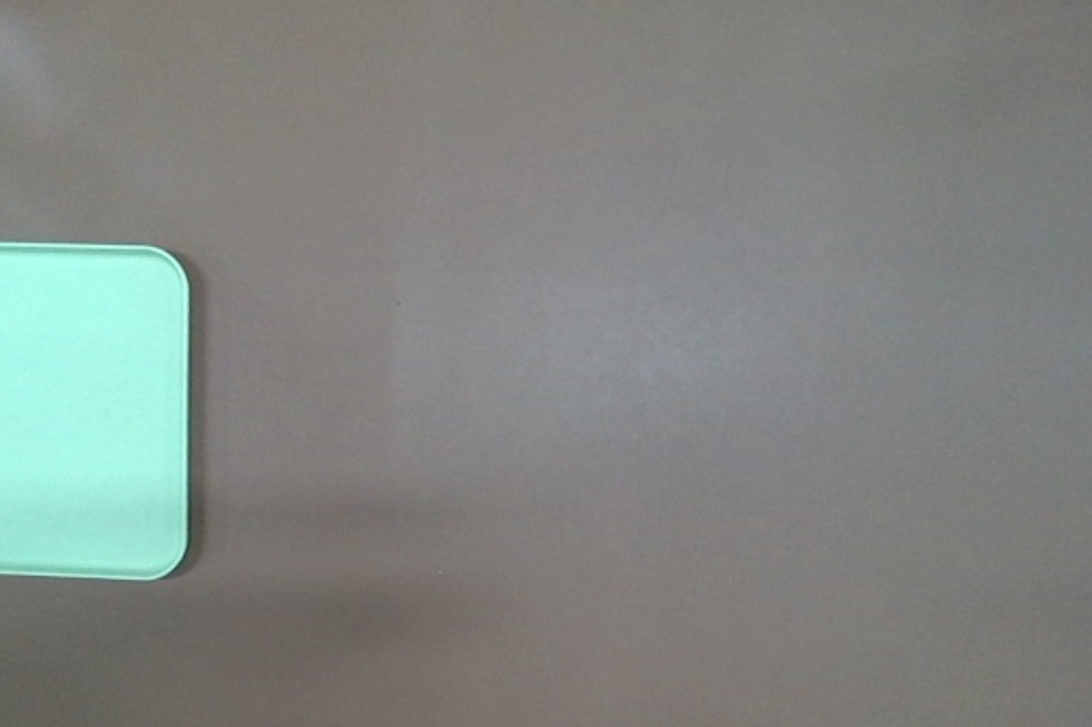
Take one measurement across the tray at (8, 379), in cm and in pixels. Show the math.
True size ≈ 26.5 cm
Opposite edges: (4, 573), (7, 244)
Size in the image = sqrt((7 - 4)^2 + (573 - 244)^2) = 329 px
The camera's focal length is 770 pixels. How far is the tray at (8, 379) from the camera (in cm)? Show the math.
Distance from the camera = focal length * true size / size in the image = 770 * 26.5 / 329 = 62.0 cm
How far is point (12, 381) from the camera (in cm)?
61.4
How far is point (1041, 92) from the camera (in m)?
0.569
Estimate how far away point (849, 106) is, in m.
0.576
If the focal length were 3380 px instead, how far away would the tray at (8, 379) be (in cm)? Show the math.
Distance from the camera = focal length * true size / size in the image = 3380 * 26.5 / 329 = 272.2 cm
